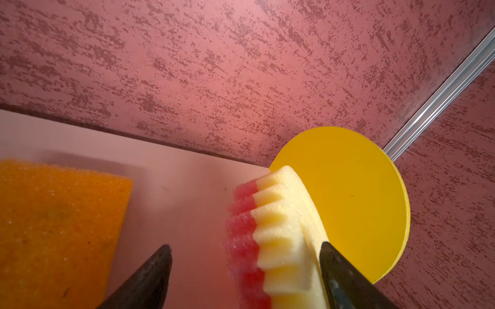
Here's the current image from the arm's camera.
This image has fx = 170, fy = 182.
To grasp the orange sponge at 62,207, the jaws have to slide left.
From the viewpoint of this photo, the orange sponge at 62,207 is 9.8 cm away.
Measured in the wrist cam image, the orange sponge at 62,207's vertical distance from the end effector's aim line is 1.8 cm up.
